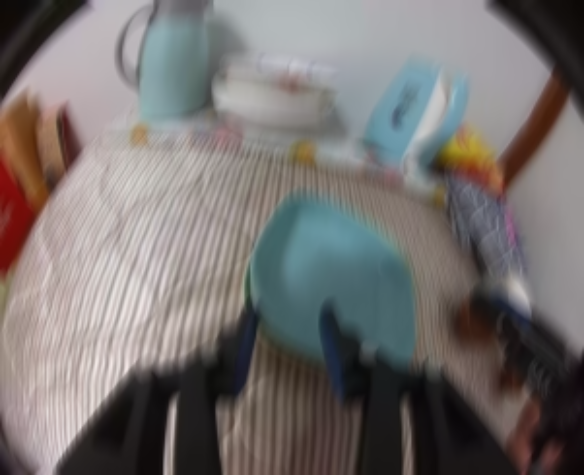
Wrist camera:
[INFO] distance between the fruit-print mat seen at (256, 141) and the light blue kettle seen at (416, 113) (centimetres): 25.2
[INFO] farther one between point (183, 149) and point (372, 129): point (372, 129)
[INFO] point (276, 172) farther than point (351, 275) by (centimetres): 8.6
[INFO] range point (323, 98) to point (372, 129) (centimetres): 10.4
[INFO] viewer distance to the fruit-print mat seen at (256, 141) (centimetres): 26.9
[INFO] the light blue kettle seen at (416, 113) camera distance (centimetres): 25.6
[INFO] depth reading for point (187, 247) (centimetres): 19.5
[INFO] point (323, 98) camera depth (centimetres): 29.6
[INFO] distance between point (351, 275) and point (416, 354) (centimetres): 11.5
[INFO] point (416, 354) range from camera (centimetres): 18.6
